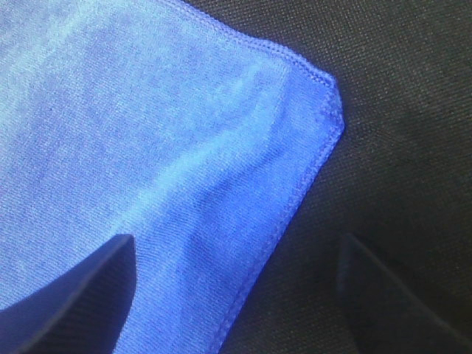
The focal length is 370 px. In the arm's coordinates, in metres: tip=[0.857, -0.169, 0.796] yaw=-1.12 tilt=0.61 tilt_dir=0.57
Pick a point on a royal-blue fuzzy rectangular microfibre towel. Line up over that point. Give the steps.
Royal-blue fuzzy rectangular microfibre towel: pixel (179, 132)
Going straight down, the gripper lands at: (240, 259)
Offset right in the image ≈ -0.027 m
Offset up in the image ≈ 0.054 m
Image right, in the arm's axes = (cos(yaw), sin(yaw)) = (cos(-1.12), sin(-1.12)) = (0.436, -0.900)
Image up, in the arm's axes = (-sin(yaw), cos(yaw)) = (0.900, 0.436)
Move = offset right × image right + offset up × image up = -0.027 × (0.436, -0.900) + 0.054 × (0.900, 0.436) = (0.037, 0.048) m
New position = tip + move = (0.857, -0.169) + (0.037, 0.048) = (0.894, -0.121) m
Distance to move = √(0.037² + 0.048²) = 0.061 m
Lined up to begin with (within 0.02 m)? 0.061 ≥ 0.02, so no
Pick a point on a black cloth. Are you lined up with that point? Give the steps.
Black cloth: pixel (394, 184)
Going straight down, the gripper lands at: (240, 259)
Offset right in the image ≈ 0.064 m
Offset up in the image ≈ 0.030 m
Image right, in the arm's axes = (cos(yaw), sin(yaw)) = (cos(-1.12), sin(-1.12)) = (0.436, -0.900)
Image up, in the arm's axes = (-sin(yaw), cos(yaw)) = (0.900, 0.436)
Move = offset right × image right + offset up × image up = 0.064 × (0.436, -0.900) + 0.030 × (0.900, 0.436) = (0.055, -0.045) m
New position = tip + move = (0.857, -0.169) + (0.055, -0.045) = (0.912, -0.214) m
Distance to move = √(0.055² + (-0.045)²) = 0.071 m
Lined up (within 0.02 m)? 0.071 ≥ 0.02, so no
